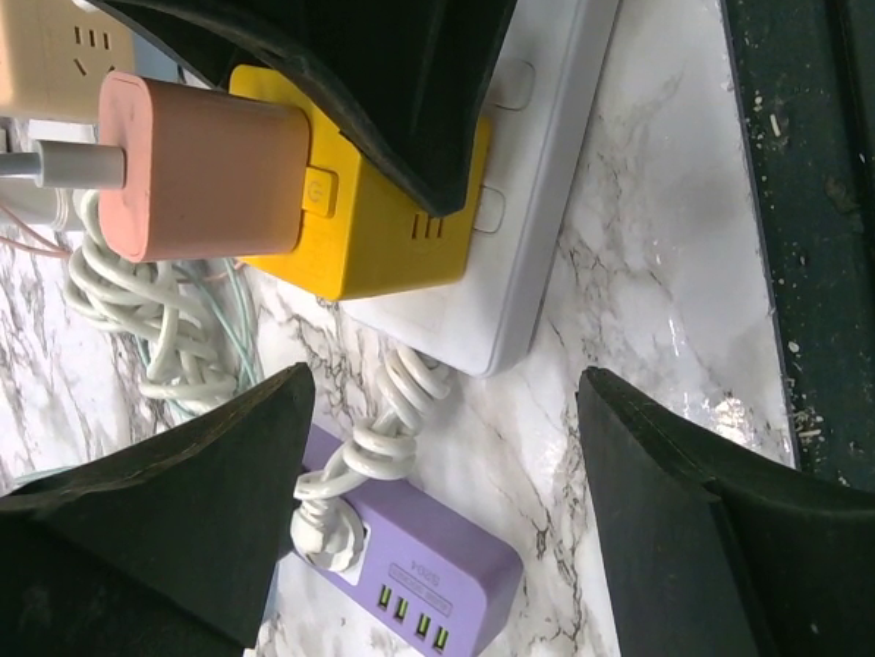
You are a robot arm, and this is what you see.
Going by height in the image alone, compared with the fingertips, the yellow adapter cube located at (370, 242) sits higher.
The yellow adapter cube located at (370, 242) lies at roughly 16 centimeters from the camera.
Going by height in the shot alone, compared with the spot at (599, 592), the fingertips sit higher.
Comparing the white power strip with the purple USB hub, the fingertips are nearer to the white power strip.
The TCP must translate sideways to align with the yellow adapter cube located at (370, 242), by 2 centimeters to the left.
